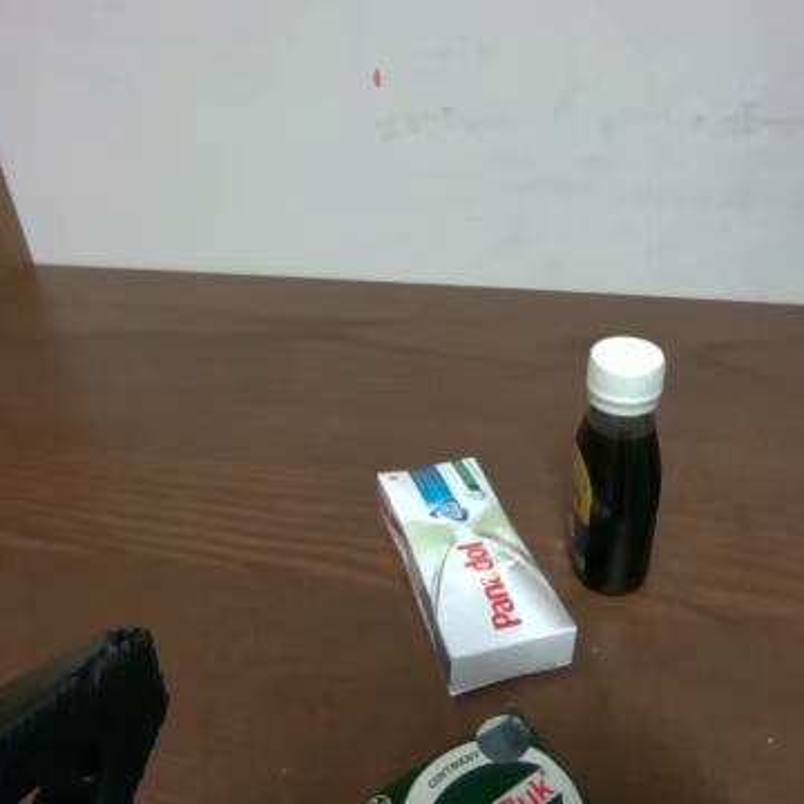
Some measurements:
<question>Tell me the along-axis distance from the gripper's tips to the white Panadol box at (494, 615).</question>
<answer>Approx. 5.6in.</answer>
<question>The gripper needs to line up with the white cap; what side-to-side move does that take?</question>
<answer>Right: 2.1in.</answer>
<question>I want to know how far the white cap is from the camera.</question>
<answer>Approx. 10.9in.</answer>
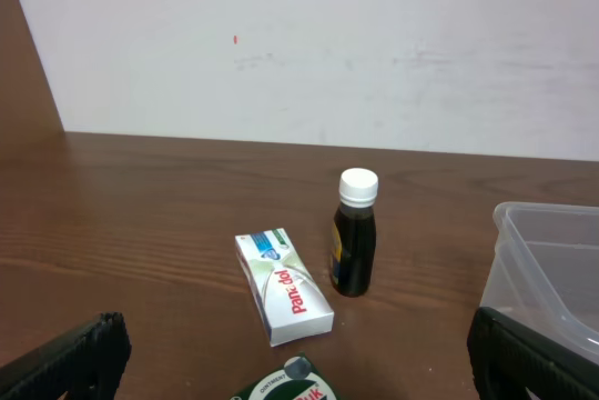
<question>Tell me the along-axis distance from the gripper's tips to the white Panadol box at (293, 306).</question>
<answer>Approx. 5.6in.</answer>
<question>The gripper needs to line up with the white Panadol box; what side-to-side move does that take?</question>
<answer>Right: 0.1in.</answer>
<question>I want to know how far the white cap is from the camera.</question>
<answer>Approx. 10.9in.</answer>
